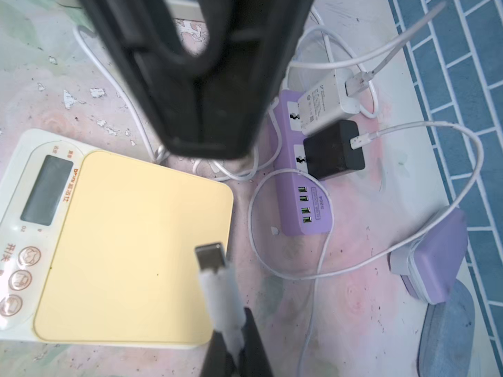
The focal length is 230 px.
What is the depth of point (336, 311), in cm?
29.3
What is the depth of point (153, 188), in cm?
19.6
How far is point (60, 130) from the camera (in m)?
0.203
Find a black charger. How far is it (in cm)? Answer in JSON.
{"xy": [334, 149], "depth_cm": 23.6}
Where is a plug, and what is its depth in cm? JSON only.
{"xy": [209, 255], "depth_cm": 8.4}
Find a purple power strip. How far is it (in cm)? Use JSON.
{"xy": [303, 200], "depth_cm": 26.6}
